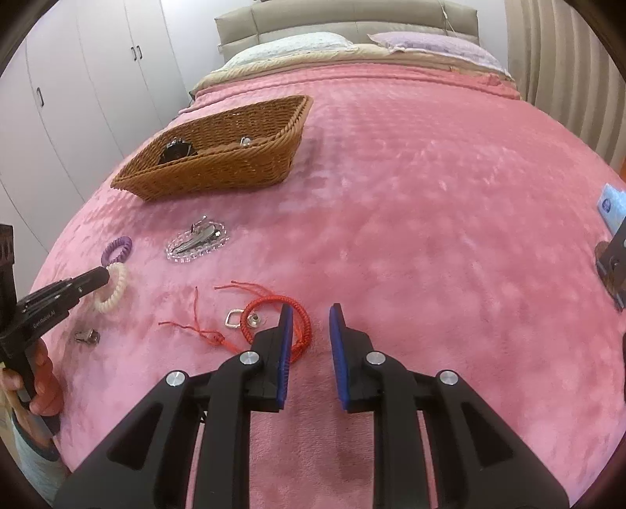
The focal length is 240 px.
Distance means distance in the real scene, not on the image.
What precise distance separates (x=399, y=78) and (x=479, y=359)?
96.5 cm

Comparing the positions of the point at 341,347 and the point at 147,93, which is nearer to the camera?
the point at 341,347

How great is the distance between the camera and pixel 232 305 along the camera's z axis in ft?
0.535

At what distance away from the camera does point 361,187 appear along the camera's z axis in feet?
0.755

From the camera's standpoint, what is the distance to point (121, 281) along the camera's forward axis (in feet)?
0.584

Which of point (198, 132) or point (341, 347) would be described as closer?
point (341, 347)

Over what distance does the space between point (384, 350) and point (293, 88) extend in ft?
2.733

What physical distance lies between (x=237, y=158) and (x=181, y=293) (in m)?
0.129

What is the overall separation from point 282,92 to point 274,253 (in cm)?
71.0

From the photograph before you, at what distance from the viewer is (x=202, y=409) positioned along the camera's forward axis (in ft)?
0.206

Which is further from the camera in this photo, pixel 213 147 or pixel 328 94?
pixel 328 94

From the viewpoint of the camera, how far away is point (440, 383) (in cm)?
6.1

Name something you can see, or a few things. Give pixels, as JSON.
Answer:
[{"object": "dark metal bracket", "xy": [610, 266]}, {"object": "red cord bracelet", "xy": [274, 321]}, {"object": "blue tissue pack", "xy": [612, 206]}]

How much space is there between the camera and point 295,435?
10.3 cm

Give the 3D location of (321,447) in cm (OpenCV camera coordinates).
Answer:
(0.5, 10.1, 9.6)

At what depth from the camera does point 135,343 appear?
0.149 m

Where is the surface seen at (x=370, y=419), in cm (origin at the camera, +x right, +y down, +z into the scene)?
(3.1, 8.7, 10.3)

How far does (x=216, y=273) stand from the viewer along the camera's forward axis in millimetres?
185
